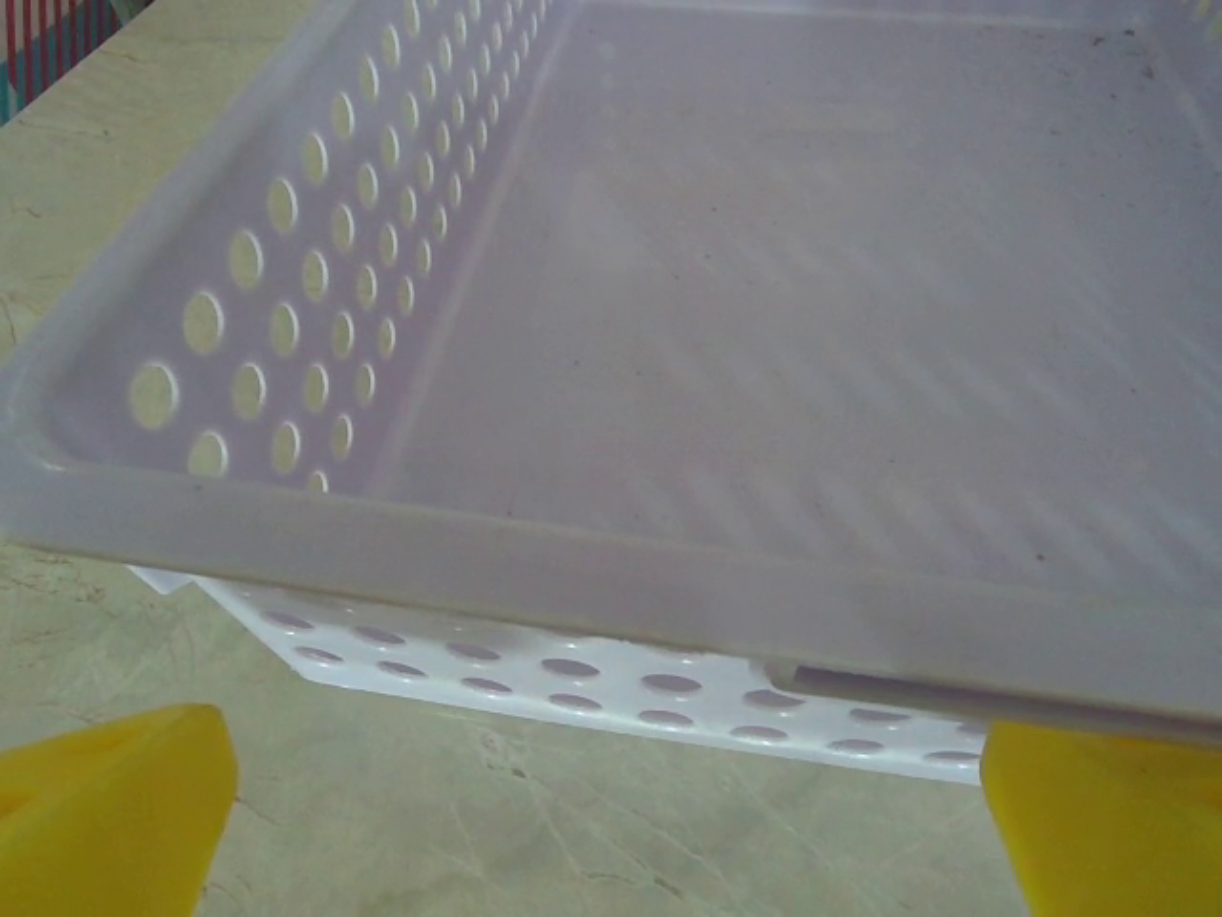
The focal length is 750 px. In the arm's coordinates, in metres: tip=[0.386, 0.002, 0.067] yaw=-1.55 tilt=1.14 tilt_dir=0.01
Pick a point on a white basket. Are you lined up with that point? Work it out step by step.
White basket: at (774, 335)
Where the gripper would land if lowered vertically: (606, 744)
Error right in the image ≈ 0.047 m
Error up in the image ≈ 0.121 m
Image right, in the arm's axes = (cos(yaw), sin(yaw)) = (cos(-1.55), sin(-1.55)) = (0.021, -1.000)
Image up, in the arm's axes = (-sin(yaw), cos(yaw)) = (1.000, 0.021)
Move = error right × image right + error up × image up = 0.047 × (0.021, -1.000) + 0.121 × (1.000, 0.021) = (0.122, -0.044) m
Target = tip + move = (0.386, 0.002) + (0.122, -0.044) = (0.508, -0.042) m
Length of the move = √(0.122² + (-0.044)²) = 0.130 m
Lined up (within 0.02 m)? 0.130 ≥ 0.02, so no
